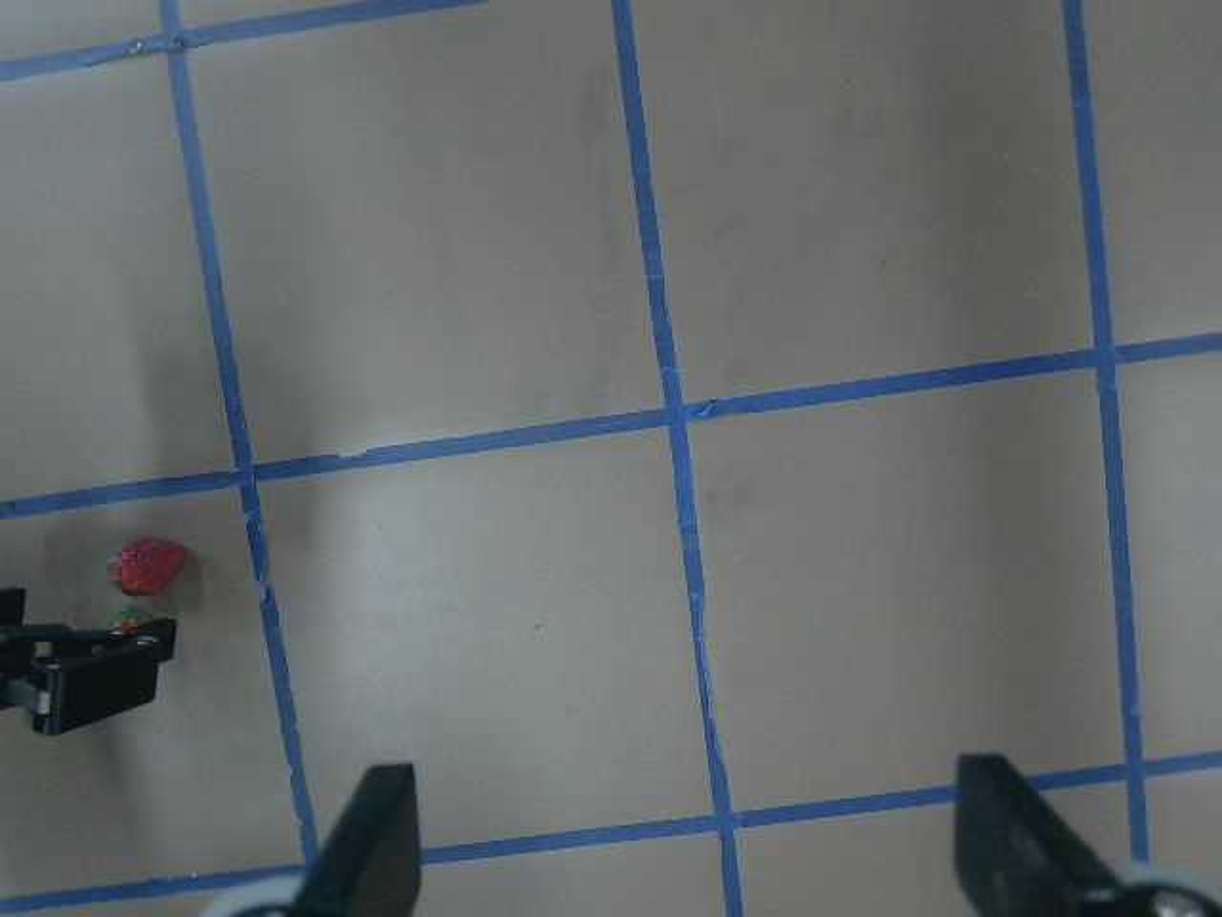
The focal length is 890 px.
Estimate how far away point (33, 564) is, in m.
0.51
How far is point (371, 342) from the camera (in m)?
0.49
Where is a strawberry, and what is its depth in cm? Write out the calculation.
Position in the image: (146, 564)
Edge pixels: (147, 539), (147, 595)
Apparent span = 595 − 539 = 56 px
Real span ≈ 3.0 cm
Distance from the camera = focal length × real span ÷ apparent span = 890 × 3.0 ÷ 56 = 47.7 cm
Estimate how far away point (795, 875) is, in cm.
51.9
